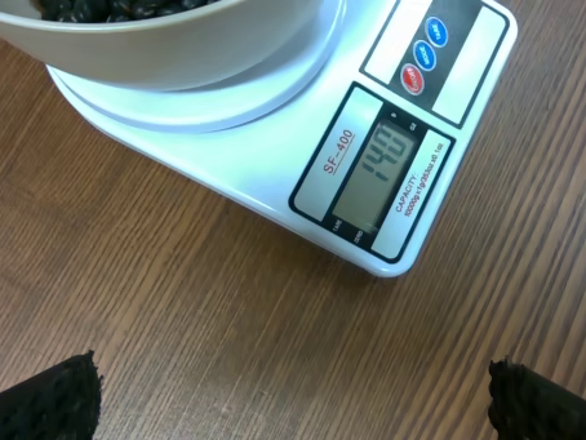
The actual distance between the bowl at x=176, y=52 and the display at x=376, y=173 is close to 101 mm.
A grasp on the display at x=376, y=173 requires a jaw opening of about 20 mm.
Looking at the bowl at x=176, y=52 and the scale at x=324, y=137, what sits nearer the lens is the bowl.
